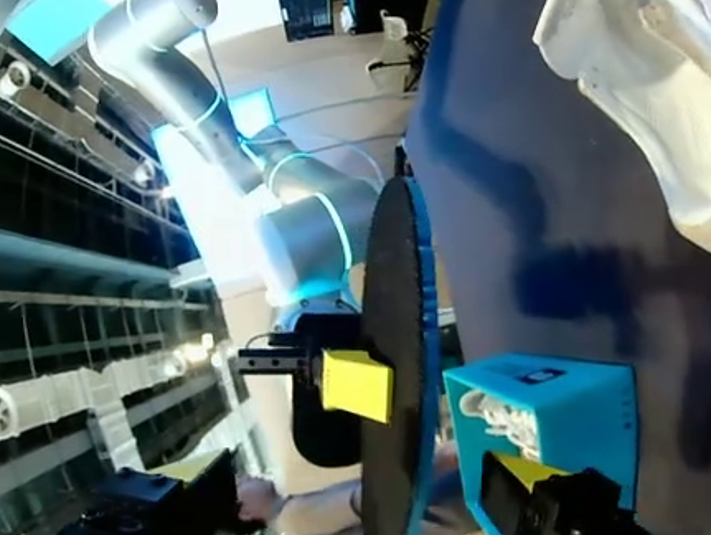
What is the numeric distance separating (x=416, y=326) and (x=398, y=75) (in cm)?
226.3

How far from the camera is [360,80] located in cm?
225.9

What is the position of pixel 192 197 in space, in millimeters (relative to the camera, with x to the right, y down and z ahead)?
(-887, -411, 1752)

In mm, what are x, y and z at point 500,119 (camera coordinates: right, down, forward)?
(216, -233, 468)

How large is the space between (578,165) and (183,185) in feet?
6.04

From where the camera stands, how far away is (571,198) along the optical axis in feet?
1.18

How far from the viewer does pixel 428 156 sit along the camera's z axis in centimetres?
85.3

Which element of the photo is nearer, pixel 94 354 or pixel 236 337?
pixel 236 337

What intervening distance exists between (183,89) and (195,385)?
23.244 ft

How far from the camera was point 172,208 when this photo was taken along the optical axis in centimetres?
662.3

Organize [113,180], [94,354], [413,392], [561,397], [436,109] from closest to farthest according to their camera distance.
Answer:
[413,392]
[561,397]
[436,109]
[94,354]
[113,180]

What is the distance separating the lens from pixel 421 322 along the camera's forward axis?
10.2 centimetres

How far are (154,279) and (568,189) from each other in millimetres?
6784

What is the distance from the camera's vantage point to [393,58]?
185.5 cm

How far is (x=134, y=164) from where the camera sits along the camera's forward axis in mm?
5708

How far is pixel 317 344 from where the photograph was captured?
22.0 centimetres

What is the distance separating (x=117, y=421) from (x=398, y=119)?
17.032 ft

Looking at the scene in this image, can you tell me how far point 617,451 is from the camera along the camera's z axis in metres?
0.26

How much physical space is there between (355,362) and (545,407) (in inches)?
9.43

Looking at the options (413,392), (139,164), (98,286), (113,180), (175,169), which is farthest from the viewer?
(139,164)

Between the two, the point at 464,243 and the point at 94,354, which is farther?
the point at 94,354

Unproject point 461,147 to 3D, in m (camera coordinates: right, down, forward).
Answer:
(0.206, -0.244, 0.647)

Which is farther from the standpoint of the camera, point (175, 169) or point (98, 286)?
point (98, 286)
